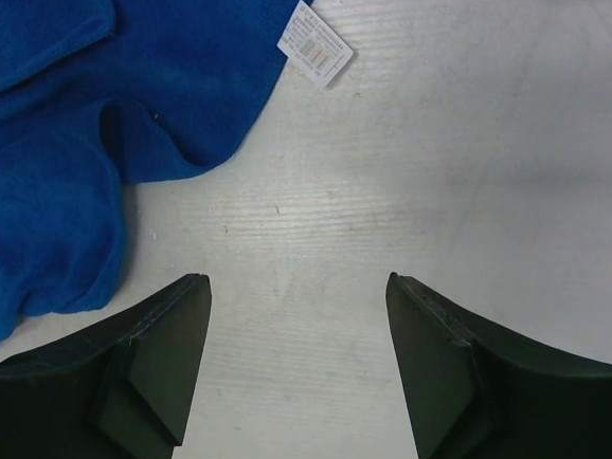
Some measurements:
Please tell me how long the small white care label near <311, 44> is. (Unit: meters) No need to be exact. Answer in a sentence.
Answer: Based on the photo, the length of the small white care label near <311, 44> is estimated at 0.04 meters.
What distance is the blue towel near <106, 81> from the camera at (meters)? No need to be exact. Answer in a sentence.
Answer: The camera is separated from the blue towel near <106, 81> by 0.25 meters.
Work out how far the small white care label near <311, 44> is from the camera's viewpoint. (Unit: meters) No need to be exact. Answer in a sentence.
Answer: Seen from the camera, the small white care label near <311, 44> lies at a depth of 0.22 meters.
Does the small white care label near <311, 44> surpass 0.04 meters in width?
Answer: Nope
